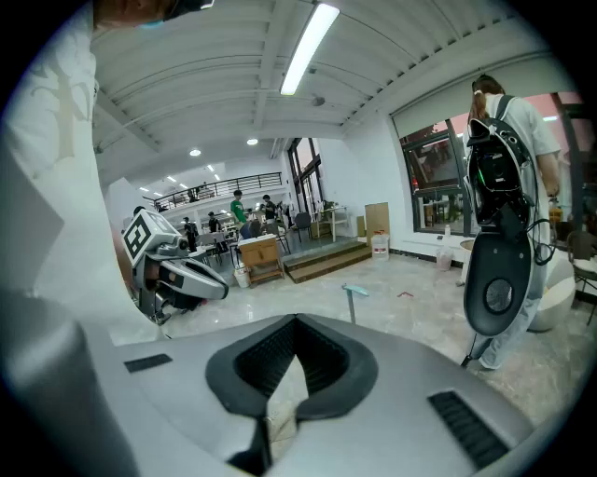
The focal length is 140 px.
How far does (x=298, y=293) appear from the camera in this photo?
5.932 feet

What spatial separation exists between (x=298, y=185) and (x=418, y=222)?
5.612 meters

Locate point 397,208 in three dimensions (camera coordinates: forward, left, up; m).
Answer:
(2.145, -1.773, 0.663)

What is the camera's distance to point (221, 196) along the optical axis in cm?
643.4

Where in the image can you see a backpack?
[504, 129]

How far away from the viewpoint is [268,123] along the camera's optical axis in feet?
7.185

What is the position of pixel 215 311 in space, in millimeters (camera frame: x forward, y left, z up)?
(1642, 1086, -882)

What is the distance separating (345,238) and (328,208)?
2.683 ft

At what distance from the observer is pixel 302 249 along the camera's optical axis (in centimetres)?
300.1

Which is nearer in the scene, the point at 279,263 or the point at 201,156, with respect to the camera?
the point at 279,263

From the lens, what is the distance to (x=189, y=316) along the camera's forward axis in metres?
1.557

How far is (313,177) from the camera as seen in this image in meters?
5.208

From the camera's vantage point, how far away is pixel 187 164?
17.614 ft

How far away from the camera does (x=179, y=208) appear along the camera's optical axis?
578.1cm

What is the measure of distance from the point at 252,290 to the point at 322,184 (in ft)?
14.253

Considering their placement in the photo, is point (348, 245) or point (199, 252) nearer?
point (199, 252)

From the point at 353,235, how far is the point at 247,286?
8.372 feet

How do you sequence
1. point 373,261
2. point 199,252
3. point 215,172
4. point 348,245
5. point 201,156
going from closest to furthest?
point 199,252, point 373,261, point 348,245, point 201,156, point 215,172
